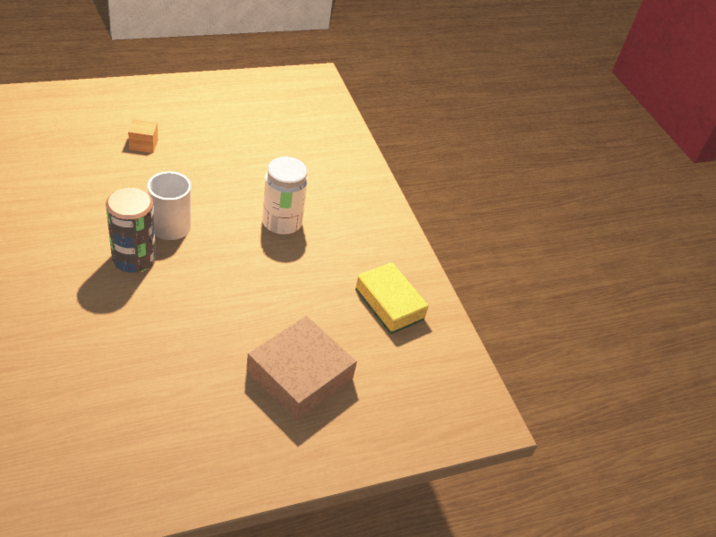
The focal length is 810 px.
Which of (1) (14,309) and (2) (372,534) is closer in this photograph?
(1) (14,309)

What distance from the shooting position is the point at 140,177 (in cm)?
137.8

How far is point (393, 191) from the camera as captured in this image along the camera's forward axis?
1448mm

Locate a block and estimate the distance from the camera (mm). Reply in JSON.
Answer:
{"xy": [143, 135], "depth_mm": 1399}

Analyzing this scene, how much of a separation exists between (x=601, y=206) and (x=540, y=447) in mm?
1019

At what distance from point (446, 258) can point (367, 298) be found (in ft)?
3.995

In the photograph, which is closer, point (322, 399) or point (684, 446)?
point (322, 399)

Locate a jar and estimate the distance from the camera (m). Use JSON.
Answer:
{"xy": [285, 195], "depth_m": 1.264}

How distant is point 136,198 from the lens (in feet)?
3.835

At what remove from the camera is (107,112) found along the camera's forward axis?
1484 mm

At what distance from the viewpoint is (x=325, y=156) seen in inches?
58.61

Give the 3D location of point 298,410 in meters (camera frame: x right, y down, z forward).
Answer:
(-0.079, 0.189, 1.077)

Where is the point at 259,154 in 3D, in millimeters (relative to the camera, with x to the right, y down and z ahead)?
(-180, -207, 1465)

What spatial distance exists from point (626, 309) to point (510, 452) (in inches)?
55.96

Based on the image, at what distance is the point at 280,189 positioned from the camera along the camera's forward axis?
4.131 feet

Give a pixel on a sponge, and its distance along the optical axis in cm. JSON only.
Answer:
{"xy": [391, 297], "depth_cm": 122.6}

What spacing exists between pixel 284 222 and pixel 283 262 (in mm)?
67

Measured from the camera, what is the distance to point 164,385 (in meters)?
1.104

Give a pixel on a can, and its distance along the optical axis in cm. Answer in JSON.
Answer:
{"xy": [131, 229], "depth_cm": 116.0}

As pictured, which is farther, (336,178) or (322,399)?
(336,178)

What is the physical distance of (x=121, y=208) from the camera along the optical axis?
3.776 ft
